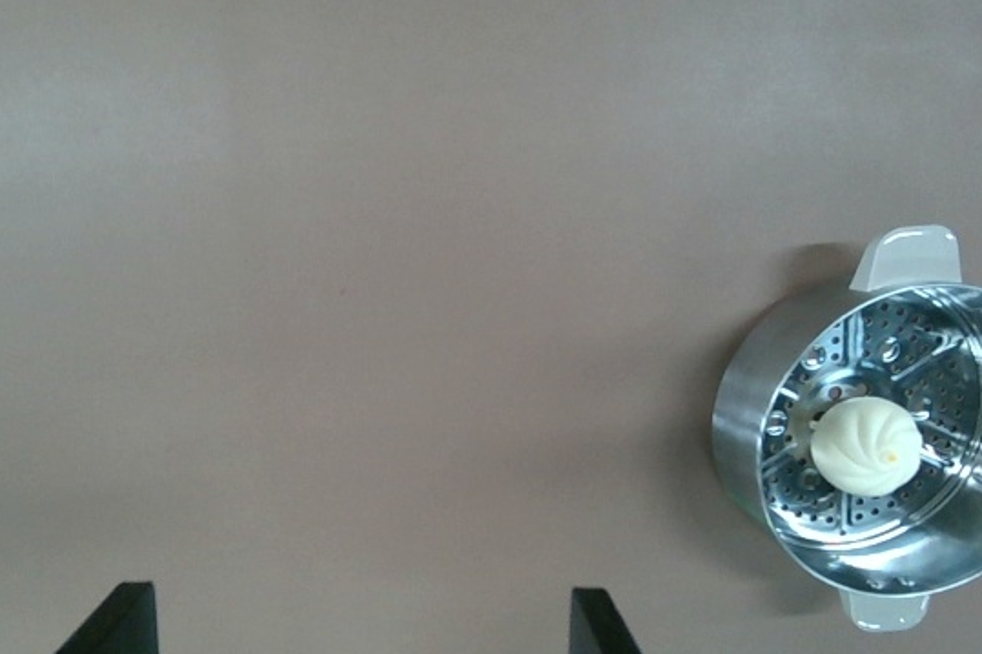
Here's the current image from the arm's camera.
- Would a ruler show the pale loop handle at [915, 254] as wider than 3 cm? (Y/N)
= Y.
- Estimate the camera's range to the pale loop handle at [915, 254]. Answer in centimetres.
= 48.7
- What's the end-to-end length of the pale loop handle at [915, 254]? Answer in centimetres.
= 6.6
